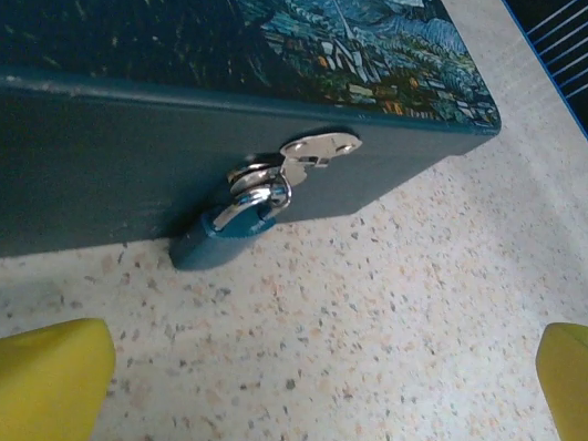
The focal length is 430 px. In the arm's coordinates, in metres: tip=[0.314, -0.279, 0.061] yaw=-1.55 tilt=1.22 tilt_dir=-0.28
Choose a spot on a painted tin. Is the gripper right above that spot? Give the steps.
Painted tin: at (297, 21)
Where the gripper would land: (217, 383)
Offset right in the picture ≈ -0.030 m (measured in the arm's xy plane; from this camera angle, the point appears right of the landing spot)
Offset up in the picture ≈ 0.059 m
Picture right, in the arm's axes = (cos(yaw), sin(yaw)) = (cos(-1.55), sin(-1.55)) = (0.021, -1.000)
Picture up, in the arm's axes = (-sin(yaw), cos(yaw)) = (1.000, 0.021)
Move = offset right * picture right + offset up * picture up = -0.030 * (0.021, -1.000) + 0.059 * (1.000, 0.021) = (0.058, 0.031) m
Goal = tip + move = (0.314, -0.279) + (0.058, 0.031) = (0.372, -0.248) m
Distance to move = sqrt(0.058^2 + 0.031^2) = 0.066 m
Lined up (within 0.02 m)? 0.066 >= 0.02, so no
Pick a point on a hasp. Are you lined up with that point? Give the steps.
Hasp: at (318, 149)
Where the gripper would land: (217, 383)
Offset right in the picture ≈ -0.014 m (measured in the arm's xy plane; from this camera angle, the point appears right of the landing spot)
Offset up in the picture ≈ 0.038 m
Picture right, in the arm's axes = (cos(yaw), sin(yaw)) = (cos(-1.55), sin(-1.55)) = (0.021, -1.000)
Picture up, in the arm's axes = (-sin(yaw), cos(yaw)) = (1.000, 0.021)
Move = offset right * picture right + offset up * picture up = -0.014 * (0.021, -1.000) + 0.038 * (1.000, 0.021) = (0.038, 0.015) m
Goal = tip + move = (0.314, -0.279) + (0.038, 0.015) = (0.352, -0.264) m
Distance to move = sqrt(0.038^2 + 0.015^2) = 0.041 m
Lined up (within 0.02 m)? 0.041 >= 0.02, so no
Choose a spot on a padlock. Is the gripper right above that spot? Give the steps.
Padlock: at (235, 218)
Where the gripper would land: (217, 383)
Offset right in the picture ≈ -0.015 m (measured in the arm's xy plane; from this camera angle, the point appears right of the landing spot)
Offset up in the picture ≈ 0.035 m
Picture right, in the arm's axes = (cos(yaw), sin(yaw)) = (cos(-1.55), sin(-1.55)) = (0.021, -1.000)
Picture up, in the arm's axes = (-sin(yaw), cos(yaw)) = (1.000, 0.021)
Move = offset right * picture right + offset up * picture up = -0.015 * (0.021, -1.000) + 0.035 * (1.000, 0.021) = (0.035, 0.016) m
Goal = tip + move = (0.314, -0.279) + (0.035, 0.016) = (0.349, -0.263) m
Distance to move = sqrt(0.035^2 + 0.016^2) = 0.038 m
Lined up (within 0.02 m)? 0.038 >= 0.02, so no
